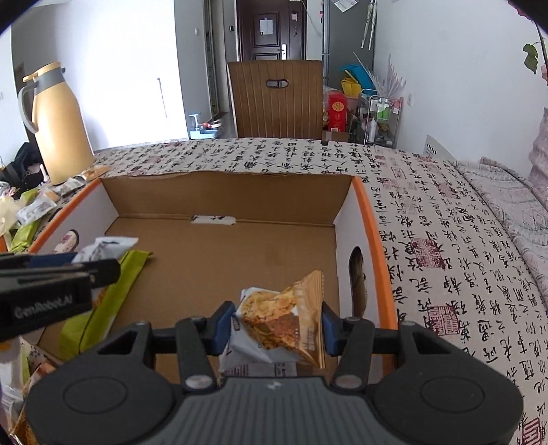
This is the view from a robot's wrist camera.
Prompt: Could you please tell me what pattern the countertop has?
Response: A speckled, granite-like pattern

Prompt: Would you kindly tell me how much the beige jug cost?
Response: I'm sorry, but the jug's price can't be told from this photo.

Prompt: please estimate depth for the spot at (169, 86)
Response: 2.10 meters.

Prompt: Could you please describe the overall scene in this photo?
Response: A black gripper is reaching over an open box with a brown interior, and a shiny packet is near its fingers. The box stands on a counter, with more packets and other items around it. A beige jug and some colourful items can be seen further back.

